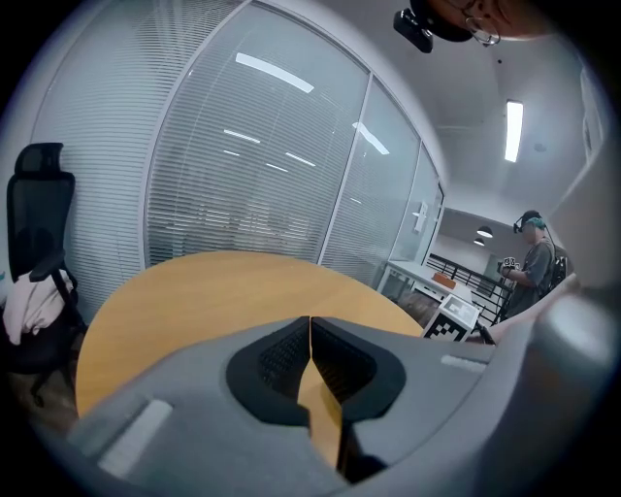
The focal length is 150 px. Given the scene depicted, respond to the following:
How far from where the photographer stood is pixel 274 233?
858mm

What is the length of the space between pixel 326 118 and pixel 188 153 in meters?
0.815

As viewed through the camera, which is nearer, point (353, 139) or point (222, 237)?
point (222, 237)

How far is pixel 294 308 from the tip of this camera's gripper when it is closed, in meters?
0.342

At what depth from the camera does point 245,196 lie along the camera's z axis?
70.5 cm

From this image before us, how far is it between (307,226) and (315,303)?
0.586m

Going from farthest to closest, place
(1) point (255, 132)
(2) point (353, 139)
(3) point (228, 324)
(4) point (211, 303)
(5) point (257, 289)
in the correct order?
(2) point (353, 139), (1) point (255, 132), (5) point (257, 289), (4) point (211, 303), (3) point (228, 324)

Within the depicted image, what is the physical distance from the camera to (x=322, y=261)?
1126 millimetres

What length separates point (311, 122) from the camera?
0.730 m

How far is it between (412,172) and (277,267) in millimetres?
1900

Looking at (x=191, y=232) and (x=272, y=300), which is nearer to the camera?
(x=272, y=300)

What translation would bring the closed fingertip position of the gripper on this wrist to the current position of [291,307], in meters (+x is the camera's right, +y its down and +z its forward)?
(-0.064, 0.133, 0.311)

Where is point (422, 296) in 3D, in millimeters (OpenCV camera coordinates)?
(2606, 1180, 2808)

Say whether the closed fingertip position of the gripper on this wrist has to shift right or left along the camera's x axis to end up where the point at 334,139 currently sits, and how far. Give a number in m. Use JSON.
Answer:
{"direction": "right", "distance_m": 0.152}

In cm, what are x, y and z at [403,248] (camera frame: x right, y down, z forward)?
(134.7, 4.6, 191.4)

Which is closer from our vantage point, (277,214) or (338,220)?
(277,214)

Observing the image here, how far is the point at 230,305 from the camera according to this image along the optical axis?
1.142 ft

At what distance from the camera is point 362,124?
89.3 centimetres

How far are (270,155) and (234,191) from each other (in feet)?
0.883

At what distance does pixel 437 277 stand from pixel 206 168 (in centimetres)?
208.9

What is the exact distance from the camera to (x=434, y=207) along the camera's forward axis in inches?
91.61

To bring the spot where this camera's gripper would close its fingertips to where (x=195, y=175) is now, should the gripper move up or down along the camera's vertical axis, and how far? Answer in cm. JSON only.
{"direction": "up", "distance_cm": 38.6}

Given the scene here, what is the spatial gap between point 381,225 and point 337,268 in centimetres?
66.4

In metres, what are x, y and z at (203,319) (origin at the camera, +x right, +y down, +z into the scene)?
(-0.243, 0.169, 0.268)

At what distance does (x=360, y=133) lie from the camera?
912 mm

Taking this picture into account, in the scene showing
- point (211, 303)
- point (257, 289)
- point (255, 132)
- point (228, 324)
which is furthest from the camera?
point (255, 132)

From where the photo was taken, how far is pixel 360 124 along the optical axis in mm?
886
